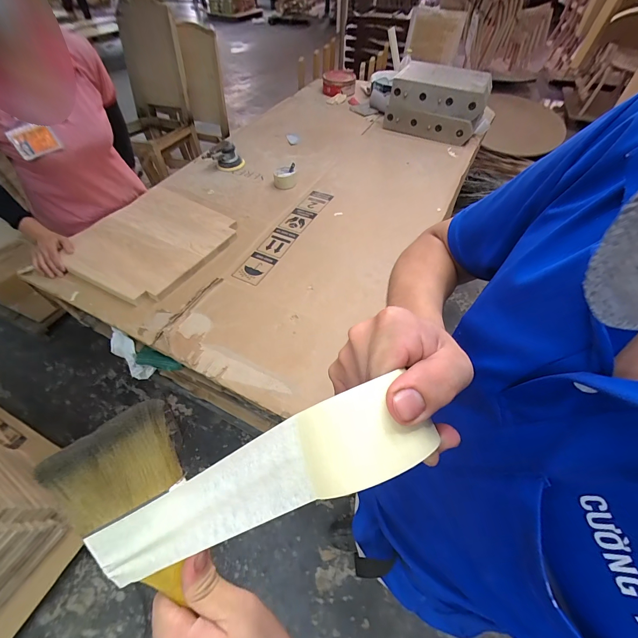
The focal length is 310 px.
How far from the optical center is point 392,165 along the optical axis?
125.2cm

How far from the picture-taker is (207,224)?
0.988 meters

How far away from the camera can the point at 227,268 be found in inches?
35.45

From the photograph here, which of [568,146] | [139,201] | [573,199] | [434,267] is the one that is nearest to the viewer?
[573,199]

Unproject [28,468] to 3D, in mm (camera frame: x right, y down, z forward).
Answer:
(-1123, 576, 1179)

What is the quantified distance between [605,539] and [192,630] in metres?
0.247

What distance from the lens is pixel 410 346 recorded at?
0.177 metres

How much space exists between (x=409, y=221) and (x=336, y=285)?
1.284 feet

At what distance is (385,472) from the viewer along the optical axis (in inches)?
5.90

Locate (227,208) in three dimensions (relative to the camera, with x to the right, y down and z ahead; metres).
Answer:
(-0.318, -0.383, 1.057)

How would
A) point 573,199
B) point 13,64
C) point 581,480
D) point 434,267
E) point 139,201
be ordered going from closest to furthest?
point 581,480 → point 573,199 → point 434,267 → point 13,64 → point 139,201

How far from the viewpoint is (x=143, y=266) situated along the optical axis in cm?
87.6

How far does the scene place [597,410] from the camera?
0.534ft

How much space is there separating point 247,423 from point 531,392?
3.412 ft

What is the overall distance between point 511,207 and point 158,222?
1.039 metres

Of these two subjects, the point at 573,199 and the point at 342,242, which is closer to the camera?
the point at 573,199

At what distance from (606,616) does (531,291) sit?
177 millimetres

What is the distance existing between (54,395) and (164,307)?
4.235 feet

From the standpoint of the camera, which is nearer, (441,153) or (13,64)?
(13,64)

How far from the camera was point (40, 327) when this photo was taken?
67.24 inches

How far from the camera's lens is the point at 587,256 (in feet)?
0.621

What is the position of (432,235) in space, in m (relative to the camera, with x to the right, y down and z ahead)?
(0.153, -0.112, 0.410)

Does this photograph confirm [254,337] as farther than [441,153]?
No
